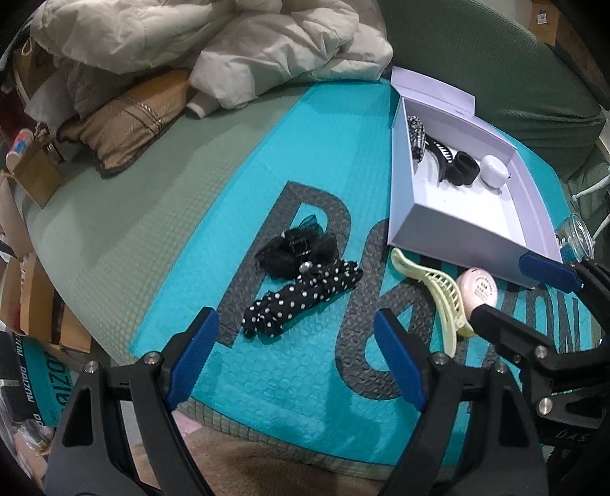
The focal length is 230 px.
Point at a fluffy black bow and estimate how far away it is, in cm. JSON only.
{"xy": [297, 244], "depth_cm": 18.3}
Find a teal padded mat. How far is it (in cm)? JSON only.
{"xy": [244, 214], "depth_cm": 22.7}
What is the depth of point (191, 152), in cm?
29.1
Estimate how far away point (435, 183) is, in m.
0.248
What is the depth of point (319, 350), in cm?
16.5
